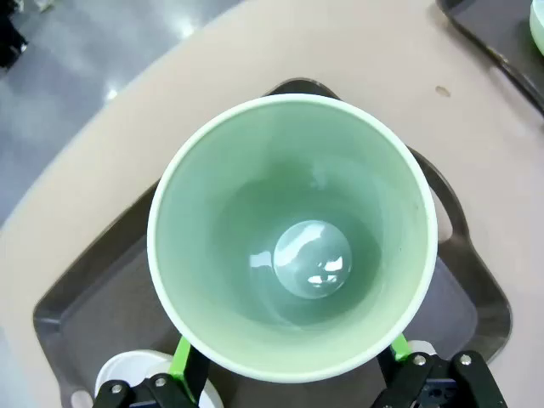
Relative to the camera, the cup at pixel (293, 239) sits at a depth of 19 cm.
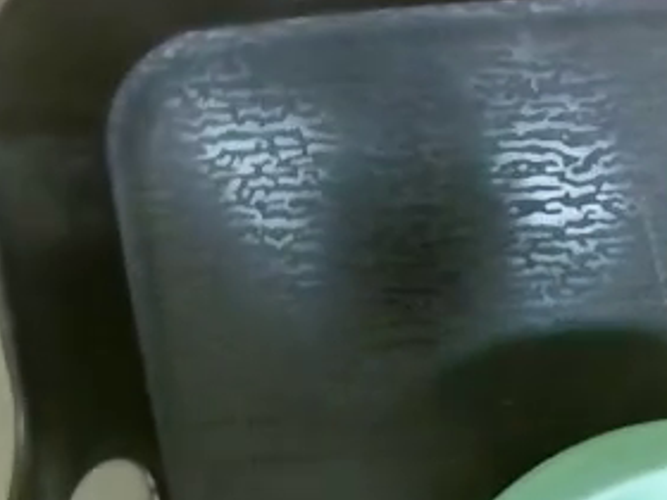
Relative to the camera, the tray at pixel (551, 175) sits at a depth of 16 cm.
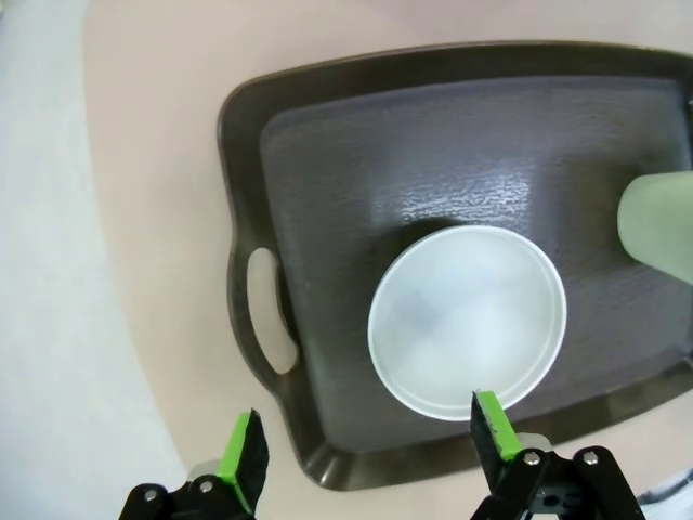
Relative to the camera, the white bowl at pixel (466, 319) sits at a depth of 25 cm.
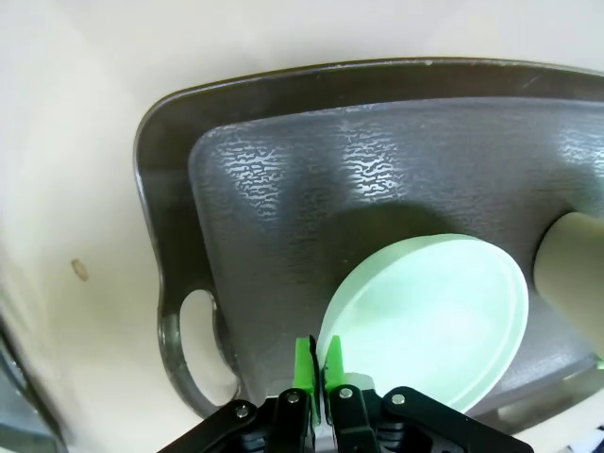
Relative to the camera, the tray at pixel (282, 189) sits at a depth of 16 cm.
